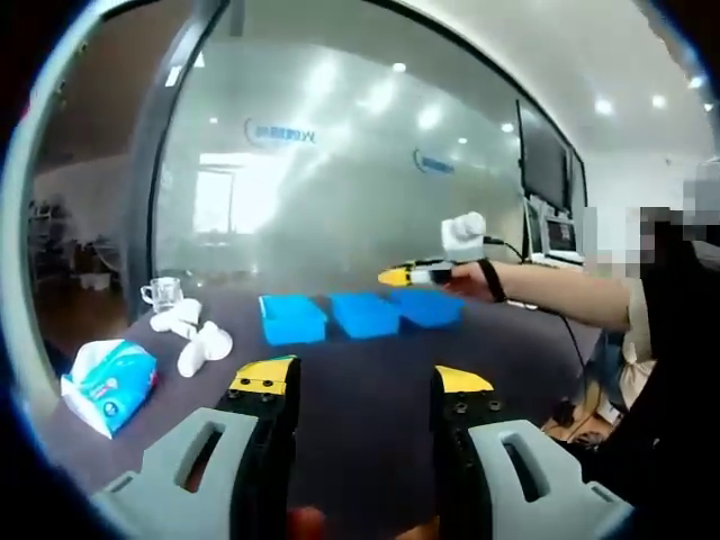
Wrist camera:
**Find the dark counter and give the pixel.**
(370, 370)

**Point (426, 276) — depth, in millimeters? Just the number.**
374

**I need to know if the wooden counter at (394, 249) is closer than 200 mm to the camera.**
No wooden counter in this image

